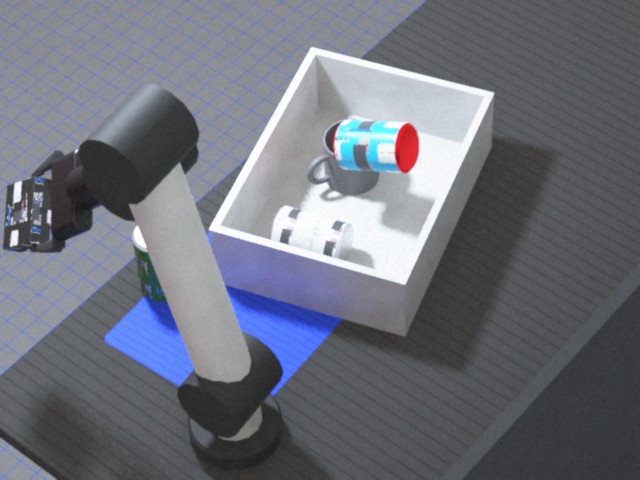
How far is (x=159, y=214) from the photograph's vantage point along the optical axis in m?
2.291

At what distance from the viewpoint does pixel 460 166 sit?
278.4 centimetres

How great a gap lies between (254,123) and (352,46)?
1.075 ft

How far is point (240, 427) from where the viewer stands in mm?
2511

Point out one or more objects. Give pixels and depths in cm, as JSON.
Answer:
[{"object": "box", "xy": [27, 214], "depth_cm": 252.0}]

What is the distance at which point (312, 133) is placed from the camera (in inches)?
117.96

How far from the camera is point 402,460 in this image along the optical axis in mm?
2592

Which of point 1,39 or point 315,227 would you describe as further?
point 1,39

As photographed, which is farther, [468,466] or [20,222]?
[20,222]

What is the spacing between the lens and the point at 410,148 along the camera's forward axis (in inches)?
109.03

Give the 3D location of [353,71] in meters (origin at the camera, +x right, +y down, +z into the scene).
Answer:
(0.052, -0.263, 2.943)

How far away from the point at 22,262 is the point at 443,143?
132.6 centimetres

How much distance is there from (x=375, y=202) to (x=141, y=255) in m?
0.397

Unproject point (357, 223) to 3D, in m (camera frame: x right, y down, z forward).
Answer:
(0.057, -0.025, 2.870)

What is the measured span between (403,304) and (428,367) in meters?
0.100

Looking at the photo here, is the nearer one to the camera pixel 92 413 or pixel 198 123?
pixel 92 413

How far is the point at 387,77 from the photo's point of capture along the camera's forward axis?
2924 mm

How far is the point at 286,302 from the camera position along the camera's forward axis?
2779 mm
